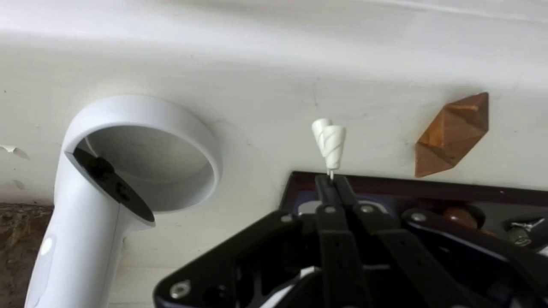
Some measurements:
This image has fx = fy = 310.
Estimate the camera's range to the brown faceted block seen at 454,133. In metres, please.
0.198 m

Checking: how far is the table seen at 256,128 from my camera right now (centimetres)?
20.5 cm

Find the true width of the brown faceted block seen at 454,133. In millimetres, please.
30 mm

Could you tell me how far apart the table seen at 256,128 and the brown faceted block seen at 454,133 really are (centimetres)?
12.5 cm

